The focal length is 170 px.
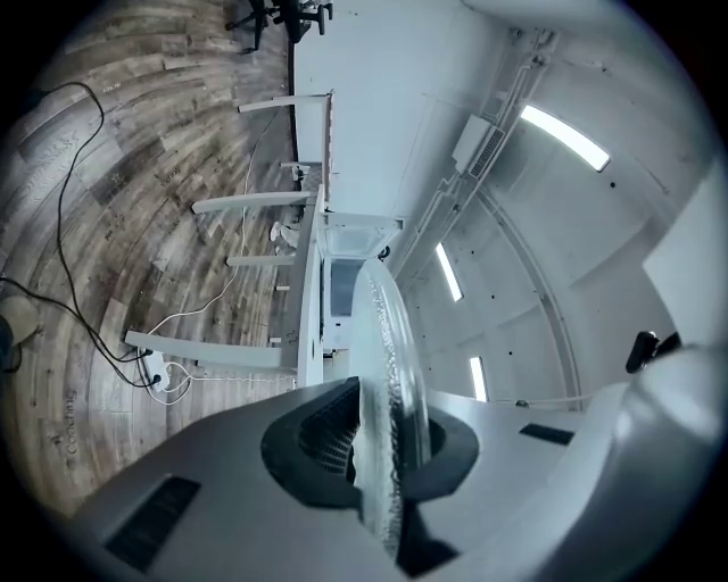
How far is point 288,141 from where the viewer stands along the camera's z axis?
190.3 cm

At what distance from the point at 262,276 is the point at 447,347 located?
13.411ft

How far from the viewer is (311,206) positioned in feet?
2.28

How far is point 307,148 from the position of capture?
214.6 cm

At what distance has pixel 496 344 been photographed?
256.0 cm

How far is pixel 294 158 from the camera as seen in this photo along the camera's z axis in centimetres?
226.5

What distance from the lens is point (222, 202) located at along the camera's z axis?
669 millimetres

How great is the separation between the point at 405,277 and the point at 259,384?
471.4 cm

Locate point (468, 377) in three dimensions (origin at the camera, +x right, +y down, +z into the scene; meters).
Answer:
(2.200, 1.879, 3.074)

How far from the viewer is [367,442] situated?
0.282 feet

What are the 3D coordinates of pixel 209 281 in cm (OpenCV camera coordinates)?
(-96.0, -5.3, 85.0)

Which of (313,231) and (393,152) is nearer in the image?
(313,231)

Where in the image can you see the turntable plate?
(388, 375)

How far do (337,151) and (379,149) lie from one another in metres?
0.73

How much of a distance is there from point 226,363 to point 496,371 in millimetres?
3687

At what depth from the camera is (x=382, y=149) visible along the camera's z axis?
2494 millimetres

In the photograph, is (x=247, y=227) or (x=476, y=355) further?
(x=476, y=355)

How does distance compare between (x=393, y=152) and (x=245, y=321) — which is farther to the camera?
(x=393, y=152)
